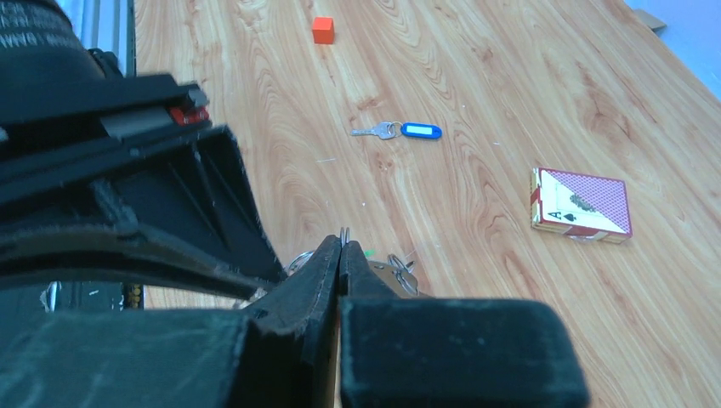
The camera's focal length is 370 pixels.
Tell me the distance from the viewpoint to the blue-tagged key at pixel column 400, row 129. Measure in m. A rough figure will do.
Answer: 0.44
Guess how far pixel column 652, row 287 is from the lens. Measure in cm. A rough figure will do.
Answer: 35
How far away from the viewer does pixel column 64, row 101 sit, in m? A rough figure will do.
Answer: 0.10
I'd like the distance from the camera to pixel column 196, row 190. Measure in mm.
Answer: 149
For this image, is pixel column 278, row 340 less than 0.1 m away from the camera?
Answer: yes
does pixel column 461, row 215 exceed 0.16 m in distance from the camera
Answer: yes
